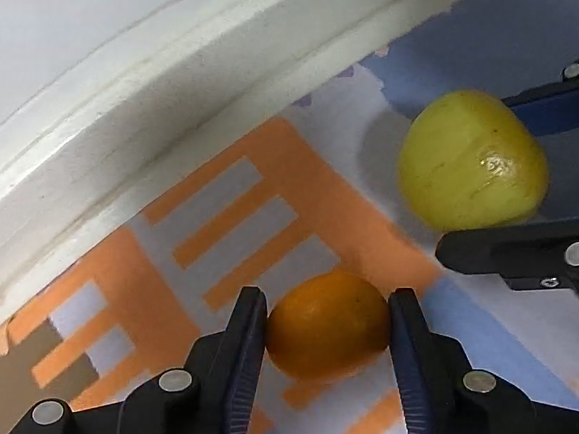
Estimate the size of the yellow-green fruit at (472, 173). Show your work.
True size ≈ 4.3 cm
Endpoints: (458, 91), (482, 227)
Apparent size = sqrt((482 - 458)^2 + (227 - 91)^2) = 138 px
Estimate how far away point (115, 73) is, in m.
0.169
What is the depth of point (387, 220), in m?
0.177
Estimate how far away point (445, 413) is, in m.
0.070
